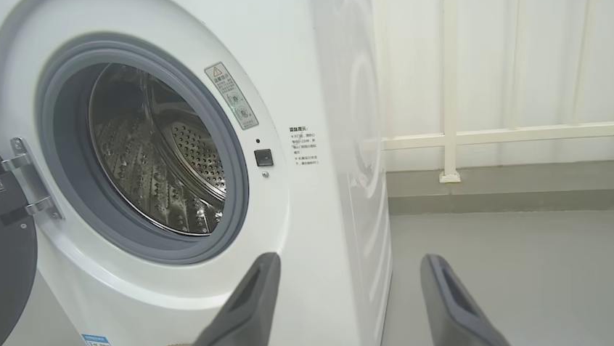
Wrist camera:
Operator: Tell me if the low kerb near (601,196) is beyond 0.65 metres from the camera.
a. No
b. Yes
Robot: b. Yes
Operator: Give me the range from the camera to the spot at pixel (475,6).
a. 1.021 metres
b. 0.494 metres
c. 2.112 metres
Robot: a. 1.021 metres
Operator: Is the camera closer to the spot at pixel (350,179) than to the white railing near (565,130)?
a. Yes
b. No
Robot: a. Yes
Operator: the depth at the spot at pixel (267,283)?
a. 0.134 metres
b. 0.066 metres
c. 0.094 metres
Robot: c. 0.094 metres
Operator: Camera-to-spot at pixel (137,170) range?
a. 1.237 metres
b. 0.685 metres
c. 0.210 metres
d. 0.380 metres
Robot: b. 0.685 metres
